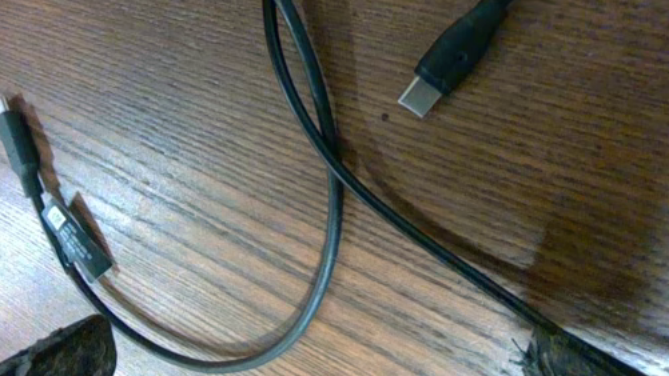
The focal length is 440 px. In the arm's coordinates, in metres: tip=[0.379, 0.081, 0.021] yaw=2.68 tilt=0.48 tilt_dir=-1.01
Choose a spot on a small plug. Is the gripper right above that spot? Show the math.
Small plug: at (454, 55)
Where the gripper would land: (366, 291)
Error right in the image ≈ 0.022 m
Error up in the image ≈ 0.062 m
Image right, in the arm's axes = (cos(yaw), sin(yaw)) = (cos(2.68), sin(2.68)) = (-0.895, 0.445)
Image up, in the arm's axes = (-sin(yaw), cos(yaw)) = (-0.445, -0.895)
Move = error right × image right + error up × image up = 0.022 × (-0.895, 0.445) + 0.062 × (-0.445, -0.895) = (-0.047, -0.046) m
New position = tip + move = (0.379, 0.081) + (-0.047, -0.046) = (0.332, 0.035) m
Distance to move = √((-0.047)² + (-0.046)²) = 0.066 m
Lined up (within 0.02 m)? 0.066 ≥ 0.02, so no
